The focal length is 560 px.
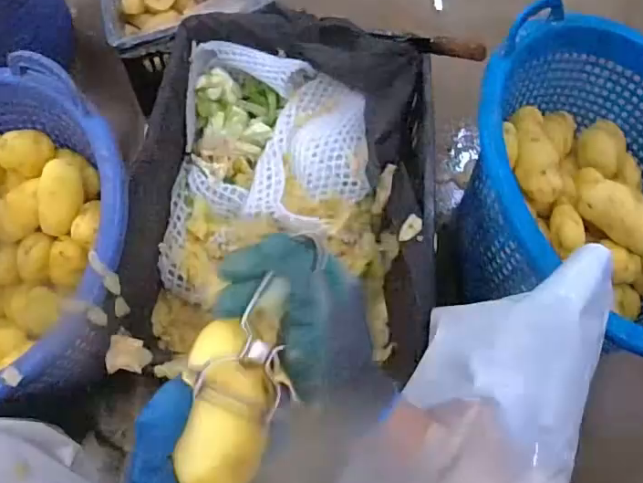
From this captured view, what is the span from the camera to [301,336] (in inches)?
13.67

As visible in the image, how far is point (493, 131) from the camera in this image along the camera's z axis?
2.061 ft

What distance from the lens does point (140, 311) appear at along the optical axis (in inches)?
27.46

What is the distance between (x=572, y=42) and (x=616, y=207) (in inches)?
9.08

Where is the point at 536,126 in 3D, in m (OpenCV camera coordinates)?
(0.338, -0.170, 0.805)

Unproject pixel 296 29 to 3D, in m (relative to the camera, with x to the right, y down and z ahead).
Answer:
(-0.020, -0.271, 0.691)

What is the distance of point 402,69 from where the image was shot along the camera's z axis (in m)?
0.690

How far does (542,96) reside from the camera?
833mm

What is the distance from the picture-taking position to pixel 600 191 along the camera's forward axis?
0.711m

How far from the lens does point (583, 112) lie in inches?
34.14

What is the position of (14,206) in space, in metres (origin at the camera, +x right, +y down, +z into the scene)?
(-0.410, -0.052, 0.676)

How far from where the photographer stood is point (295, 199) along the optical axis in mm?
725

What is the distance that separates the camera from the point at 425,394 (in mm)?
490

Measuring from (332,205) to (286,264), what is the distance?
37.7cm
